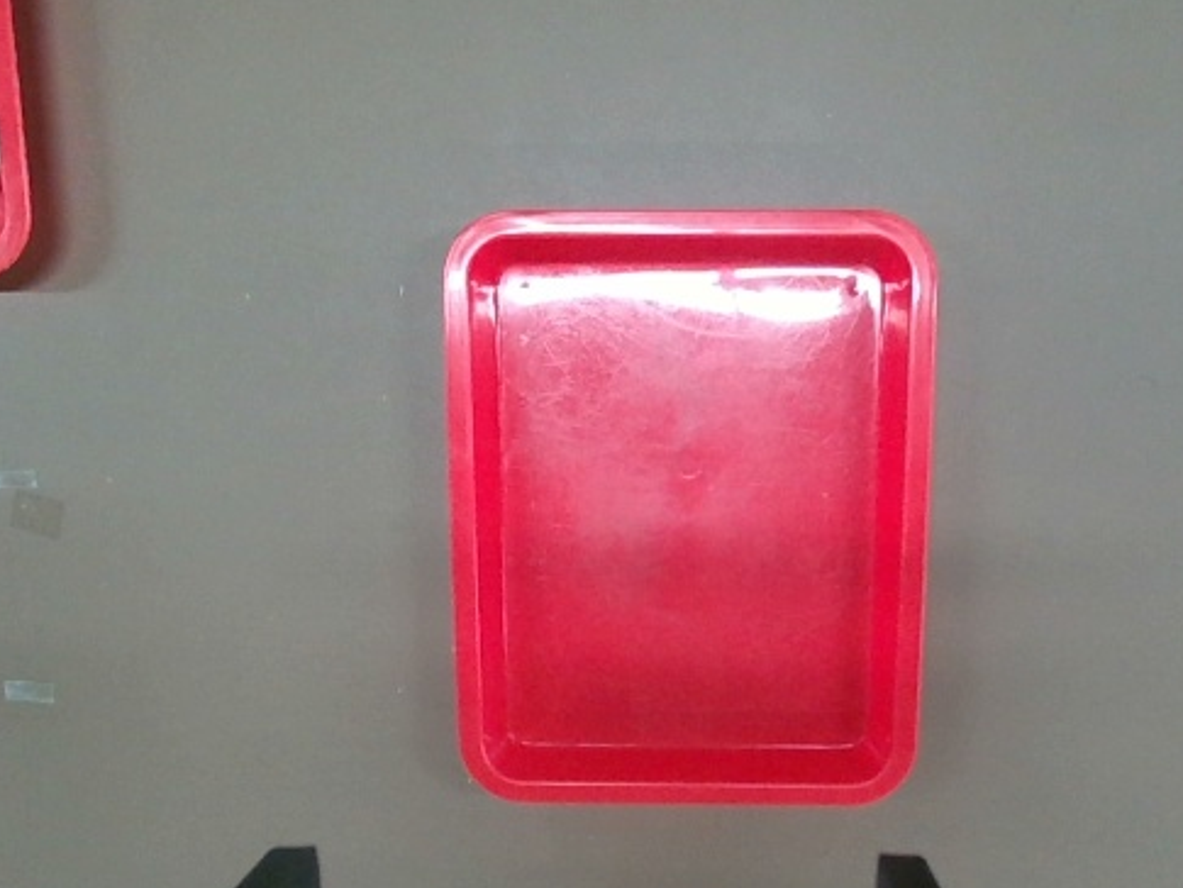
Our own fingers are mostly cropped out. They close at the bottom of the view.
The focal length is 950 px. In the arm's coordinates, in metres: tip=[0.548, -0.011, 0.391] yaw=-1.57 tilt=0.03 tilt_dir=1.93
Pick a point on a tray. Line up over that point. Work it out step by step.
Tray: pixel (689, 393)
Where the gripper would land: (664, 547)
Error right in the image ≈ 0.014 m
Error up in the image ≈ 0.089 m
Image right, in the arm's axes = (cos(yaw), sin(yaw)) = (cos(-1.57), sin(-1.57)) = (0.001, -1.000)
Image up, in the arm's axes = (-sin(yaw), cos(yaw)) = (1.000, 0.001)
Move = error right · image right + error up · image up = 0.014 · (0.001, -1.000) + 0.089 · (1.000, 0.001) = (0.089, -0.014) m
Goal = tip + move = (0.548, -0.011) + (0.089, -0.014) = (0.637, -0.025) m
Distance to move = √(0.089² + (-0.014)²) = 0.090 m
Lined up to begin with (within 0.02 m)? 0.090 ≥ 0.02, so no
